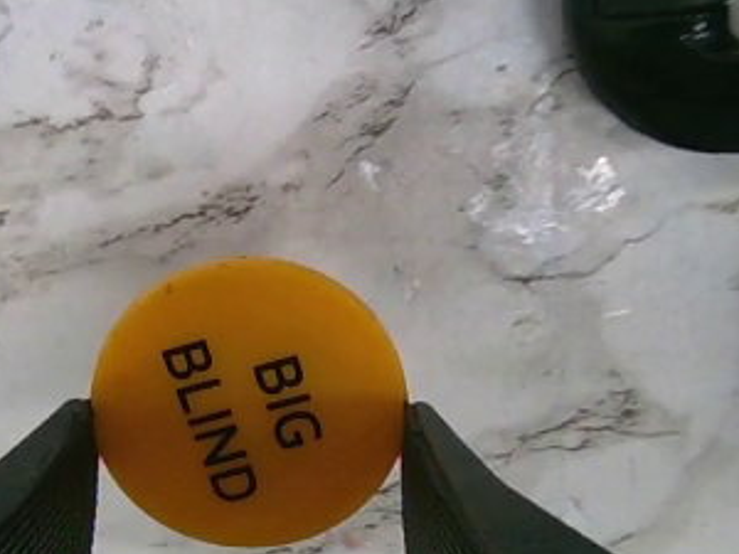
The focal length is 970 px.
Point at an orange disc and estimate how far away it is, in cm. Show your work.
Position in the image: (250, 382)
Edge pixels: (94, 402), (405, 402)
Apparent size = 405 - 94 = 311 px
True size ≈ 4.7 cm
Depth = focal length × true size / apparent size = 970 × 4.7 / 311 = 14.7 cm
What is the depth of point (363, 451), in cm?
14.8
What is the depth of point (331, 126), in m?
0.18
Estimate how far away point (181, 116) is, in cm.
17.9
